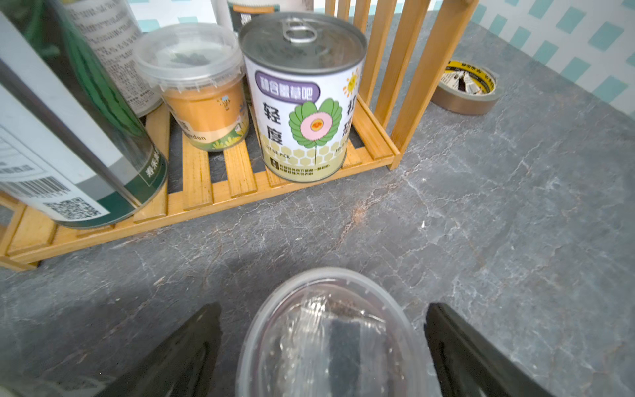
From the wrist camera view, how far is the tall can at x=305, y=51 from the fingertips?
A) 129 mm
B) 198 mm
A) 129 mm
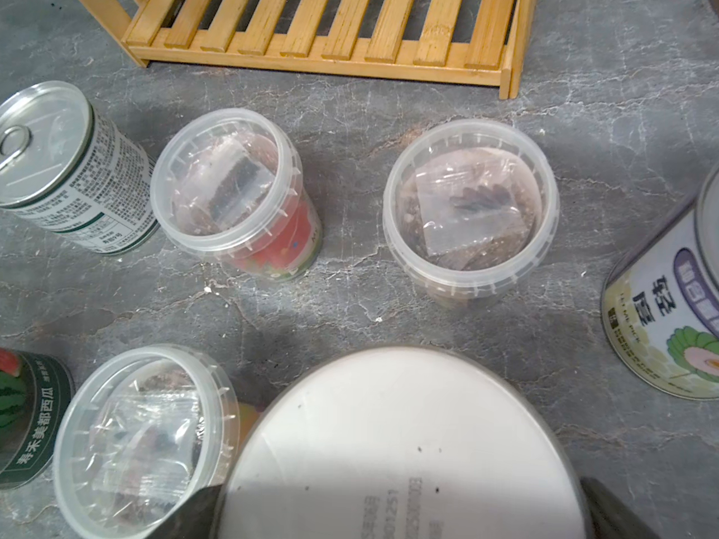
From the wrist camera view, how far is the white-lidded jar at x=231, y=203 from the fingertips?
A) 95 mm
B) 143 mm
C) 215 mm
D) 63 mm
B) 143 mm
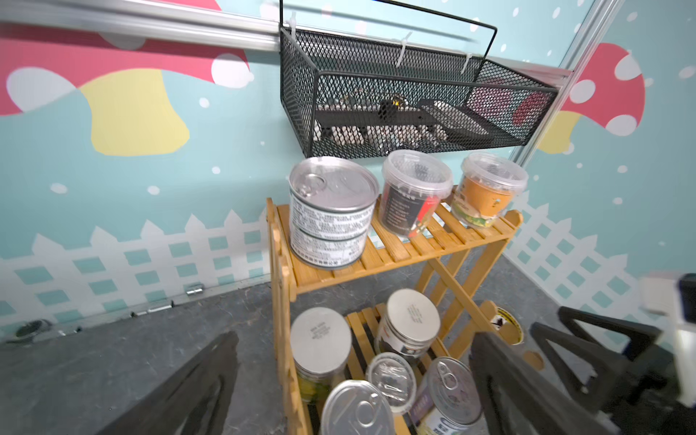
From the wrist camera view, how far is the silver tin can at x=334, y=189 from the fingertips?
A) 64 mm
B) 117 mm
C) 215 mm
B) 117 mm
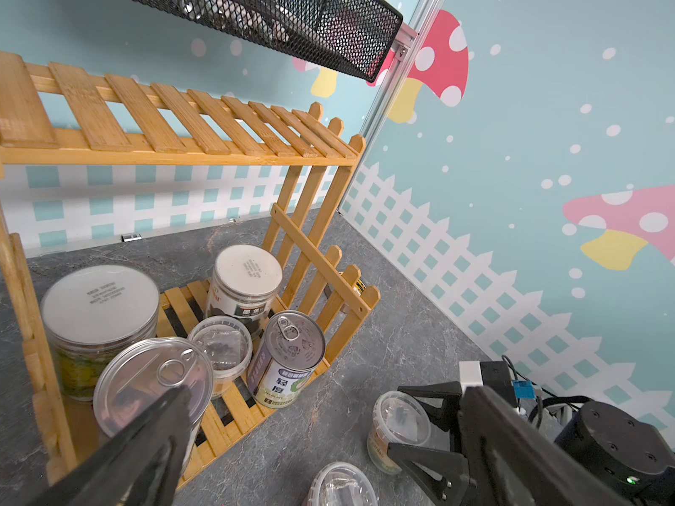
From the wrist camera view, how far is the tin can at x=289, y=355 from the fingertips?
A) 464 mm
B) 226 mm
B) 226 mm
